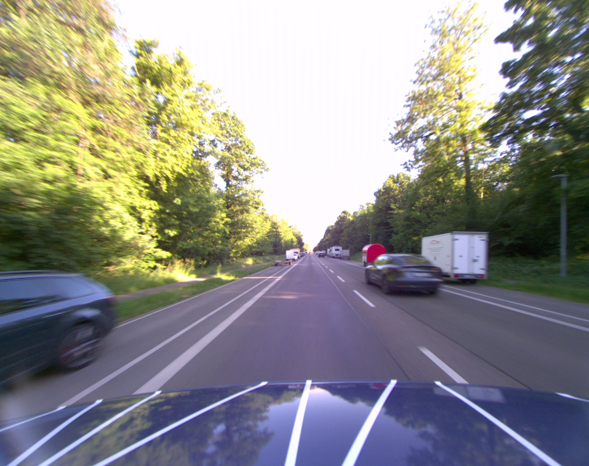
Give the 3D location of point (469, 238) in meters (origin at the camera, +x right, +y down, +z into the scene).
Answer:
(7.80, 0.28, 10.69)

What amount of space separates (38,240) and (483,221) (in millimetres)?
23701

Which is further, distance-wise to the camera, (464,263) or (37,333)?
(464,263)

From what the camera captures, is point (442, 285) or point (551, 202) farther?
point (551, 202)

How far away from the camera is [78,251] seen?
9810 mm

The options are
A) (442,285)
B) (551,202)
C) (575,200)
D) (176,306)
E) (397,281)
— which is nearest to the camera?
(442,285)

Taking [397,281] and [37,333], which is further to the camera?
[397,281]

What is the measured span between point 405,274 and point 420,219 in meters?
32.9

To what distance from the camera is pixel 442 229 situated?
68.9 feet

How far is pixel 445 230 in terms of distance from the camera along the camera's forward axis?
20821 millimetres

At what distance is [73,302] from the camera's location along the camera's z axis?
12.8 feet

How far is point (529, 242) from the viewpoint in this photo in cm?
1738

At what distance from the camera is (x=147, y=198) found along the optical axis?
2025 centimetres

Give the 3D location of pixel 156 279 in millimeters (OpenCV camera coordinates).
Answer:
(-7841, 2739, 14697)

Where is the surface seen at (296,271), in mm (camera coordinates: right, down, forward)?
(238, 3435, 22039)

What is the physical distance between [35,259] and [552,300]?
58.6ft

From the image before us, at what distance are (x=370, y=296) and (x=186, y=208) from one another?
1618 centimetres

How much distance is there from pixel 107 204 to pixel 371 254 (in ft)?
71.5

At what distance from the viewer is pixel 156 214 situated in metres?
19.7

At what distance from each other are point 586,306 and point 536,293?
1.87m

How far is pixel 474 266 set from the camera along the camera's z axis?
10.5m

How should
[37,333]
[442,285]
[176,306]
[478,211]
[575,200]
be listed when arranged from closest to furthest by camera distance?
[37,333] < [442,285] < [176,306] < [575,200] < [478,211]

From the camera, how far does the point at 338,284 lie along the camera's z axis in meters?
12.4
